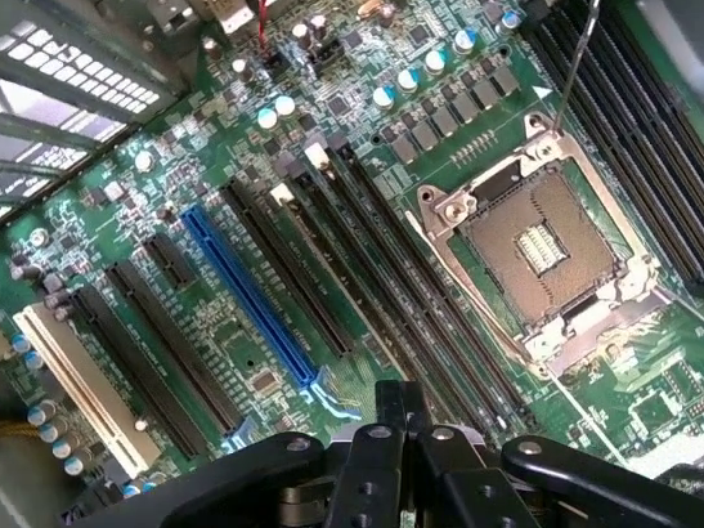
Query: The spot at (327,155) — depth in cm?
Result: 21.7 cm
Query: Give me the depth of the spot at (41,41). I need it in cm.
Result: 13.5 cm
Query: How far is the spot at (254,220) located from the spot at (85,295) in cm?
Result: 7.9 cm
Query: Find the distance between the spot at (219,14) and the camera. I need it in cm.
Result: 20.0 cm
Query: How far into the scene is the spot at (72,174), counting from the camera in cm?
Result: 22.3 cm
